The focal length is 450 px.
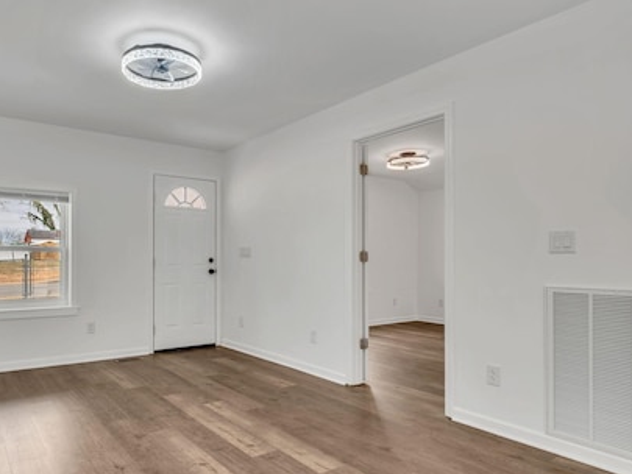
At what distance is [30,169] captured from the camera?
13.5 feet

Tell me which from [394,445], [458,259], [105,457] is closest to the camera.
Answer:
[105,457]

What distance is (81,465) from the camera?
2136 millimetres

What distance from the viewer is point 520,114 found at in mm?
2916

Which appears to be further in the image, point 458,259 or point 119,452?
point 458,259

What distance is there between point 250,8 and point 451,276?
2.09 metres

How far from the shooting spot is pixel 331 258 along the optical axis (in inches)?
162

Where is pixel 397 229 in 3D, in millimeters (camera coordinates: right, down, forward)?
(1331, -102, 8060)

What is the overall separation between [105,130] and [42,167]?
75 cm

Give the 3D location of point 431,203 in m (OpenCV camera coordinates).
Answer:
(1.92, -0.56, 8.20)

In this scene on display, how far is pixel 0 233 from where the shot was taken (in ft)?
13.0

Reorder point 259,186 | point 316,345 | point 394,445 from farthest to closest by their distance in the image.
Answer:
1. point 259,186
2. point 316,345
3. point 394,445

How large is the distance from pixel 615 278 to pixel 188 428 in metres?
2.52

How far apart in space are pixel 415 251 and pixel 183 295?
457 centimetres

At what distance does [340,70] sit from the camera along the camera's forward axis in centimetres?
340

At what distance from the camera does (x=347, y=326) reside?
393cm

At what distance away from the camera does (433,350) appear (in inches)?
220

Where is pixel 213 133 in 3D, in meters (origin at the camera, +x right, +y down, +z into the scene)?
(-1.14, -1.13, 4.82)

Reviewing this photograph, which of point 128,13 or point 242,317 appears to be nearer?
point 128,13

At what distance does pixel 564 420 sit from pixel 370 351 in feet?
9.42

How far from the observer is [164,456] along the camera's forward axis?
90.9 inches

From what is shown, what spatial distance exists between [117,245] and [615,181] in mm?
4256
